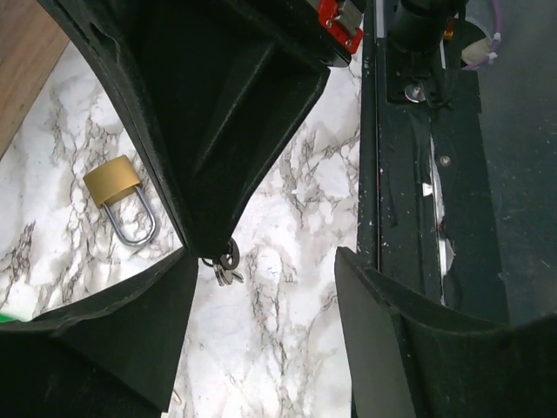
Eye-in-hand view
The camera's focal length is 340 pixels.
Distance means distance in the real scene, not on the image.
For the log: distance between the point at (317, 360) and the point at (17, 30)?
60.9 centimeters
Give the depth of the point at (317, 360) relative to the camera.
33.0 centimeters
Tell me how far into the scene the point at (82, 352) sits, measured from the camera.
6.3 centimeters
